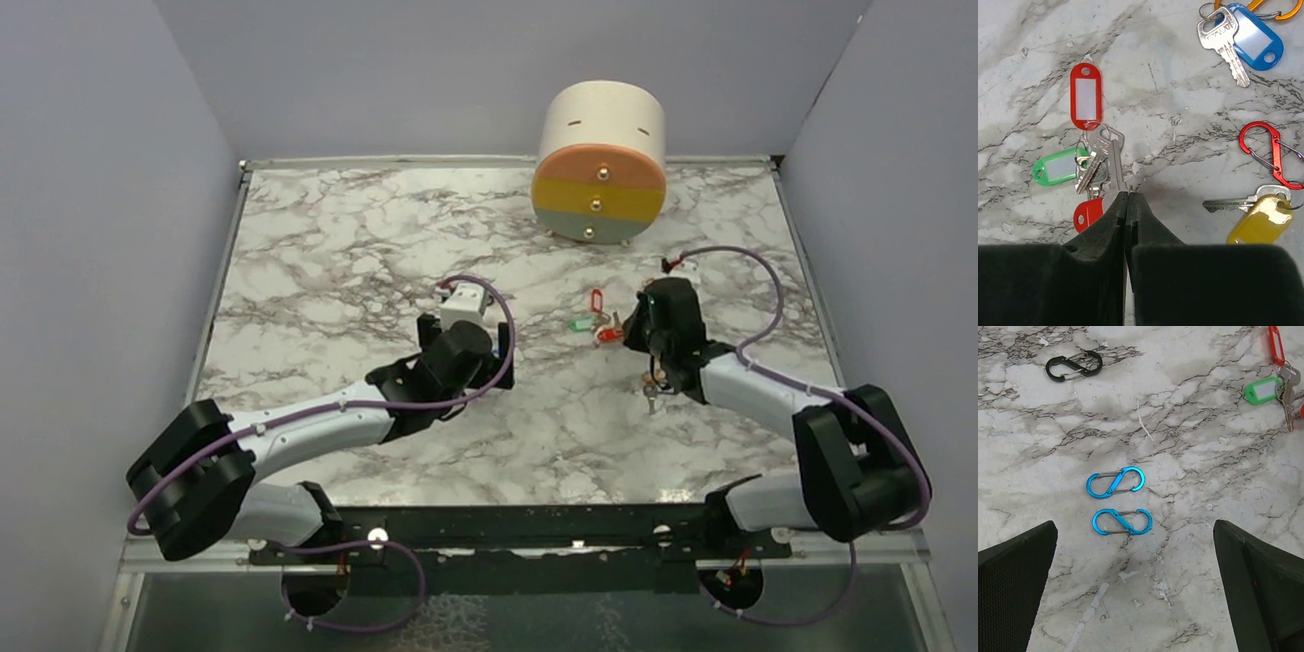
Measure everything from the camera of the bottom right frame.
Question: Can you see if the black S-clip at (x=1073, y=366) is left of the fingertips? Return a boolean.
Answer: true

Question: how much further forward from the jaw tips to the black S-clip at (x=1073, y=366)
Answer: ~6.4 inches

